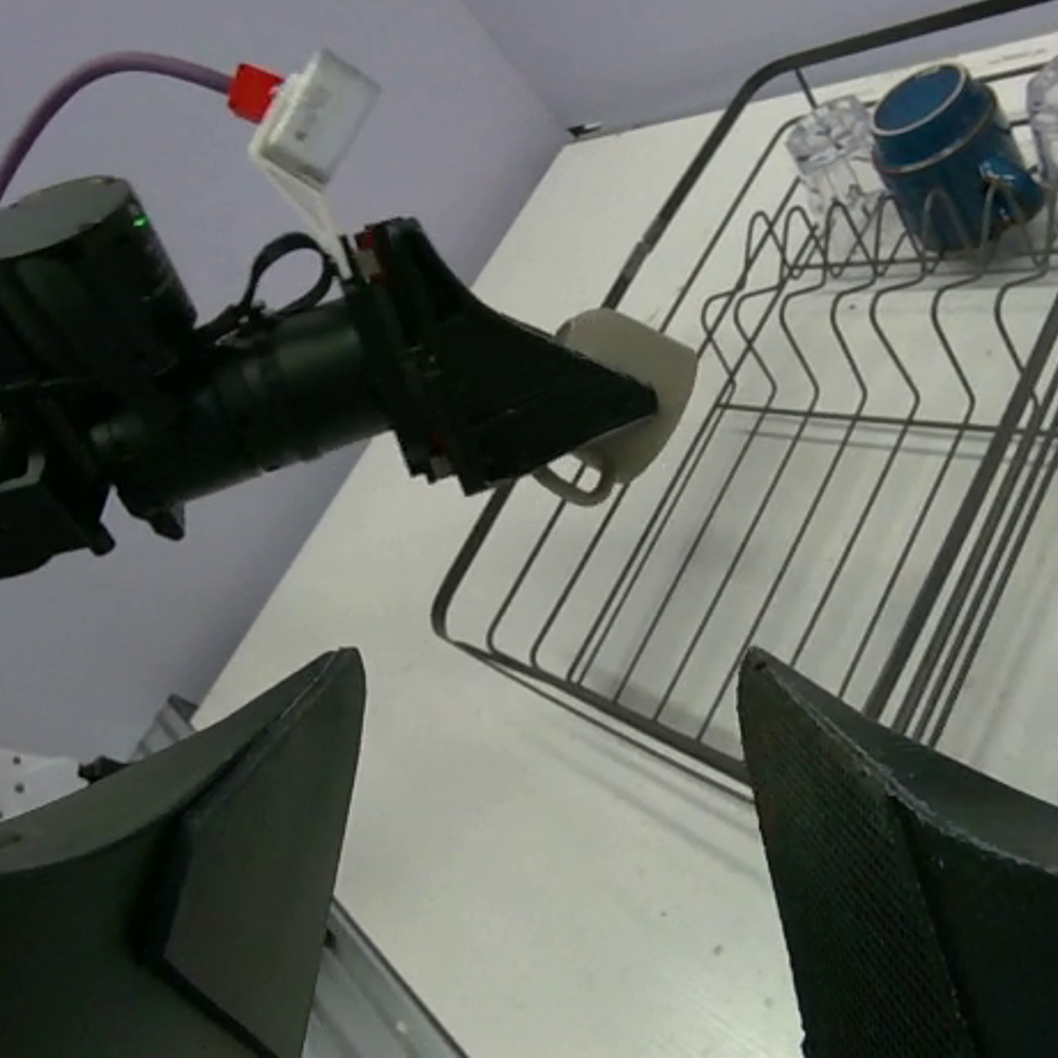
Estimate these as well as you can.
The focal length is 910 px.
> I'd like the real length of the blue mug at (x=948, y=162), please. Tell me briefly.
Maybe 9.1 centimeters.
